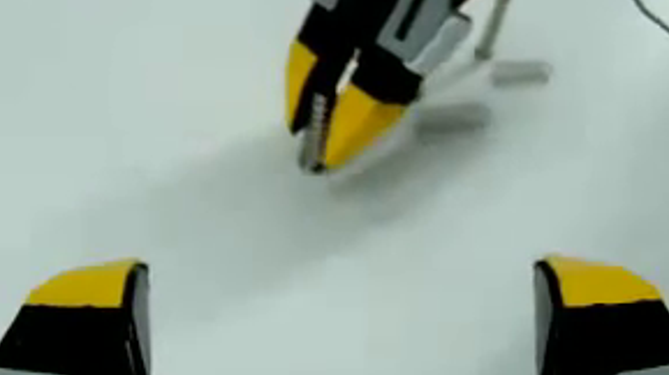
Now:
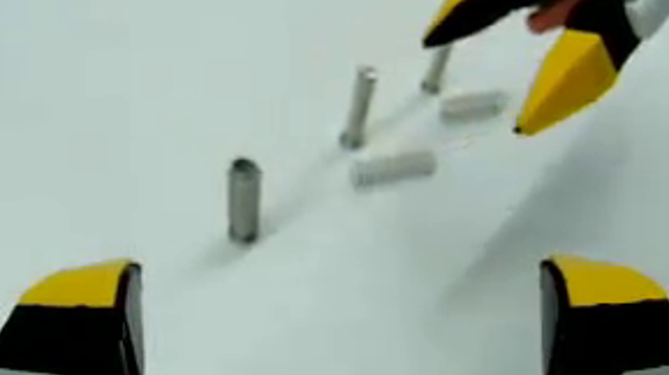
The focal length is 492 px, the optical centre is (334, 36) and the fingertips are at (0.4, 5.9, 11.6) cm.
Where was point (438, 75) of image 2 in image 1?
[491, 38]
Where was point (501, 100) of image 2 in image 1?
[547, 68]
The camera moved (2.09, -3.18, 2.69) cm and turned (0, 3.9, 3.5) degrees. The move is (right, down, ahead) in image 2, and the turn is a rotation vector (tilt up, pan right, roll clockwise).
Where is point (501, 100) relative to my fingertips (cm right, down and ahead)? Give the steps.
In image 1: (547, 68)
Lens distortion: large, but it mostly cancels out here
With the camera's turn undone = (547, 68) rotated by (0, -3.9, -3.5) degrees = (510, 55)
Shift in y = 55 − 100 = -45 px
Pixels from centre = 55 − 36 = 19 px
Depth = (focal length × move down − pixels from centre × move ahead) ÷ shift = (492 × (-3.18) − 19 × 2.69) ÷ (-45) = (-1564.56 − 51.11) ÷ (-45) = -1615.67 ÷ (-45) = 35.9 cm
Right of the camera ≈ 12.7 cm
Down from the camera ≈ 4.9 cm
From the fingertips = (right, down, depth) − fingertips = (12.7, 4.9, 35.9) − (0.4, 5.9, 11.6) = (12.3, -1.0, 24.3) cm
Would the fingertips close on that exact spot? no
